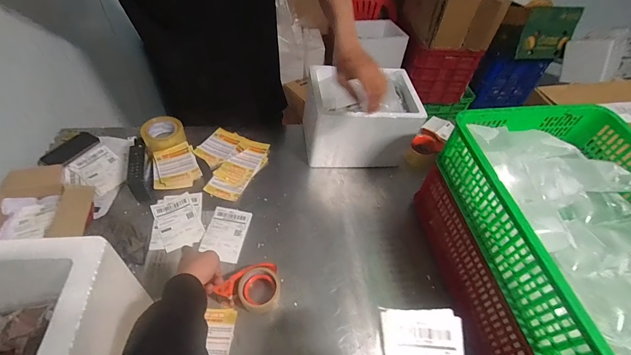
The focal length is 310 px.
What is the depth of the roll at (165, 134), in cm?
97.7
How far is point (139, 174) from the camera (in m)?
0.82
